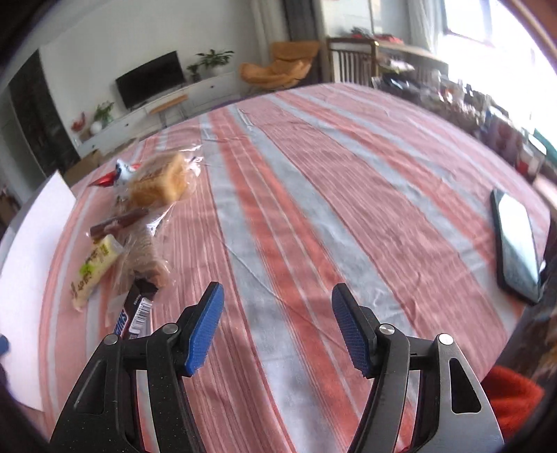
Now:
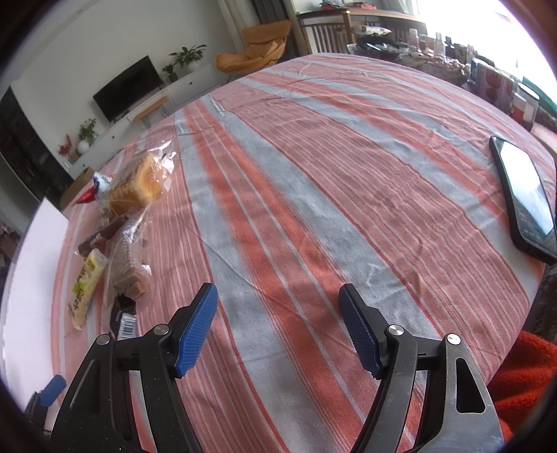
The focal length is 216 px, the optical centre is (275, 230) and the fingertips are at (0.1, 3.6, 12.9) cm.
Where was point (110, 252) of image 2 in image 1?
[126, 241]
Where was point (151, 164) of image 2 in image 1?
[182, 164]
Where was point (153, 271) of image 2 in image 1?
[173, 268]
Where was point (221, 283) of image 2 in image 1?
[244, 289]
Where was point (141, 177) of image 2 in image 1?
[169, 175]
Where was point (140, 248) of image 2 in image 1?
[161, 244]
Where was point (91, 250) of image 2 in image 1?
[104, 235]
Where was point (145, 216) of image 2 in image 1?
[168, 214]
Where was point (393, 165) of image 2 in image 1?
[404, 206]
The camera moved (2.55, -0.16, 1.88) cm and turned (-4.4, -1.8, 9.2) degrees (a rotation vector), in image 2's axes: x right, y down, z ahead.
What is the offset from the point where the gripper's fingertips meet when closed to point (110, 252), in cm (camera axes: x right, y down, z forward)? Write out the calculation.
Match in image 1: (126, 241)
Lens distortion: too large to triangulate
Depth ≈ 17.8 cm
Right of the camera ≈ -17.6 cm
Down from the camera ≈ 2.4 cm
Offset = (right, down, depth) − fingertips = (-17.6, 2.4, 17.8) − (0.1, 3.6, 12.9) = (-17.7, -1.2, 4.9) cm
Is that point where the fingertips would close? no
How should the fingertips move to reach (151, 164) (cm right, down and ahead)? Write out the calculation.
Match in image 1: (182, 164)
Lens distortion: too large to triangulate
Depth ≈ 21.6 cm
Right of the camera ≈ -14.6 cm
Down from the camera ≈ -7.8 cm
Offset = (right, down, depth) − fingertips = (-14.6, -7.8, 21.6) − (0.1, 3.6, 12.9) = (-14.7, -11.4, 8.7) cm
Is that point where the fingertips would close? no
